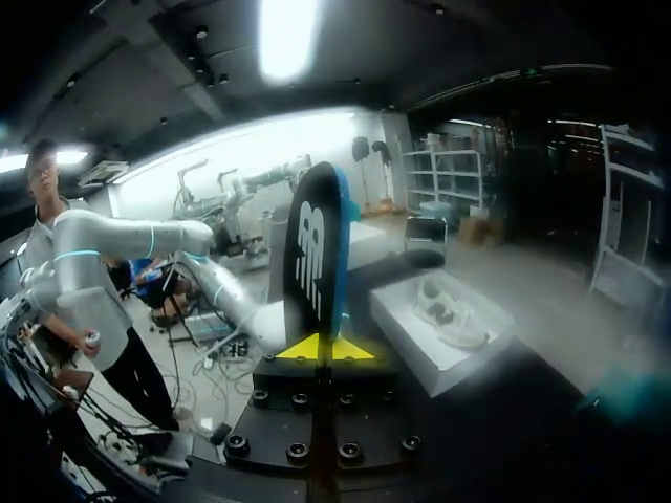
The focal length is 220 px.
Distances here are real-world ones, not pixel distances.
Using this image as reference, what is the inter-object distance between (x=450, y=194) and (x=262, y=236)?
3.58 m

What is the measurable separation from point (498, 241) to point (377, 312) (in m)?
3.14

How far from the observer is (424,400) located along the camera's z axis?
0.38 m

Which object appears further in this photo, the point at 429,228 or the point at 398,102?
the point at 398,102

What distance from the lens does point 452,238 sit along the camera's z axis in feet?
10.51

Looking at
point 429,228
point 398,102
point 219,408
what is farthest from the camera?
point 398,102

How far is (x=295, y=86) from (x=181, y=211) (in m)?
3.59

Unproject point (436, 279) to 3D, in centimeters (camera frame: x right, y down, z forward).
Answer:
(37.6, 9.2, 70.3)

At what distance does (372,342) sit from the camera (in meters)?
0.60

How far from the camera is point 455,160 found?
123.82 inches

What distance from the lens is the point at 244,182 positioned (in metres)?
1.30

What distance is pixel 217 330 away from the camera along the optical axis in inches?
68.10

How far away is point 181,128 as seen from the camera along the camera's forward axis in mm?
3385

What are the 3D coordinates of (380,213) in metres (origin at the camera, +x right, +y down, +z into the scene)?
(1.130, -0.869, 4.724)

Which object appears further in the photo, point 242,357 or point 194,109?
point 194,109

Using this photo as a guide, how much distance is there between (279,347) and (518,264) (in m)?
2.96

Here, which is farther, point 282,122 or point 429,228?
point 282,122

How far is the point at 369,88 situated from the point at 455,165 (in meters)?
2.56

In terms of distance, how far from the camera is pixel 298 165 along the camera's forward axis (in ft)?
4.89

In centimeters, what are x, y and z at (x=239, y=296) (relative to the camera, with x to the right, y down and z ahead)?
(-22.2, 10.8, 51.4)

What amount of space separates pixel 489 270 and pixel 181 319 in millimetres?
3263

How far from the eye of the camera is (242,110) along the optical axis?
140.22 inches

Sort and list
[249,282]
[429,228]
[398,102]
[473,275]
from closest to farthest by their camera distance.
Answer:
[429,228]
[473,275]
[249,282]
[398,102]
